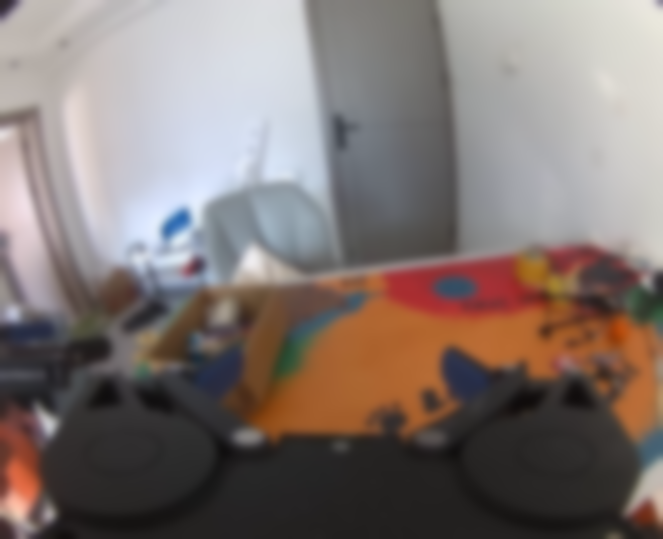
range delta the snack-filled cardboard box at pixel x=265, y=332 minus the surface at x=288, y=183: -71 centimetres
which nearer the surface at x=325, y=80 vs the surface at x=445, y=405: The surface at x=445, y=405
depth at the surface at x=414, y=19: 149 centimetres
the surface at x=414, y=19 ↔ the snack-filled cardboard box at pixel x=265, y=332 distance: 215 centimetres
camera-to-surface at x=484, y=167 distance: 153 centimetres
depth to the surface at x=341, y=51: 162 centimetres
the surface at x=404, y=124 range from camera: 185 centimetres
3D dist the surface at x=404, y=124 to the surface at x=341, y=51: 65 centimetres
